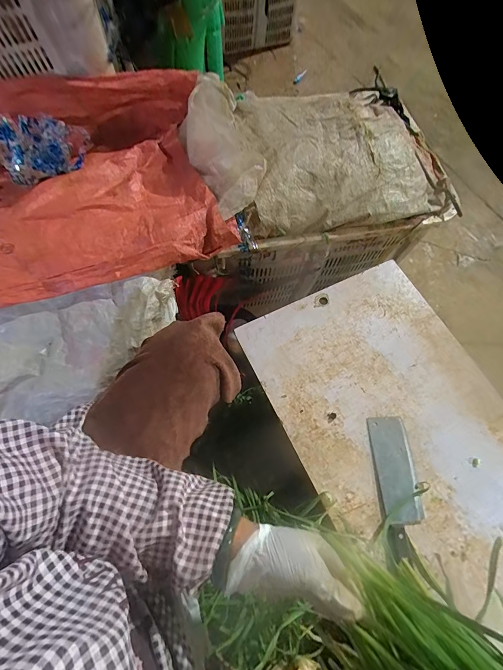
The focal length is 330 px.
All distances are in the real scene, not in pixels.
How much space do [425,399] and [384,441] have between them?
12.3cm

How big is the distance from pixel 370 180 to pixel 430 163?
0.22 m

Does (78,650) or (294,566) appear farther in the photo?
(294,566)

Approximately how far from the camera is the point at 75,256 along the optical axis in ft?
1.89

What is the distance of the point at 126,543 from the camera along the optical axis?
310 mm

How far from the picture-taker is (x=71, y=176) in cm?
63.7

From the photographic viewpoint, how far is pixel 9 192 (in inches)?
23.13

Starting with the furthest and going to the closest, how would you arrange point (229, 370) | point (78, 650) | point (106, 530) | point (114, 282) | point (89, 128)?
point (89, 128), point (114, 282), point (229, 370), point (106, 530), point (78, 650)

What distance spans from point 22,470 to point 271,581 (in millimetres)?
251

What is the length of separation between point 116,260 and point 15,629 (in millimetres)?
503

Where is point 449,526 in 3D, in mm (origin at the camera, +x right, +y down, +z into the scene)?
(334, 323, 554)

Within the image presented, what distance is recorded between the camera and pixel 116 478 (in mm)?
333

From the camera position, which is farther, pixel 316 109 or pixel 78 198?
pixel 316 109

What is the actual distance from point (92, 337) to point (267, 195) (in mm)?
445

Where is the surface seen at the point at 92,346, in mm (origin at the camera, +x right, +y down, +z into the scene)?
(-280, 20, 577)

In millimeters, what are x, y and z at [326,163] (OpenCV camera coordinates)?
(163, -371, 711)

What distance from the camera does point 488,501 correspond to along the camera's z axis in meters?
0.57

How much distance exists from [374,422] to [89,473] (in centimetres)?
48.7

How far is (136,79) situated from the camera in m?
0.69

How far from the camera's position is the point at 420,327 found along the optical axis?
69.9cm

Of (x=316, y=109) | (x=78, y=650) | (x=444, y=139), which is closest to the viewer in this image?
(x=78, y=650)

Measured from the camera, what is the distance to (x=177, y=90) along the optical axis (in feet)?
2.52

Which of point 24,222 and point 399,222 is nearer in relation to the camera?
point 24,222
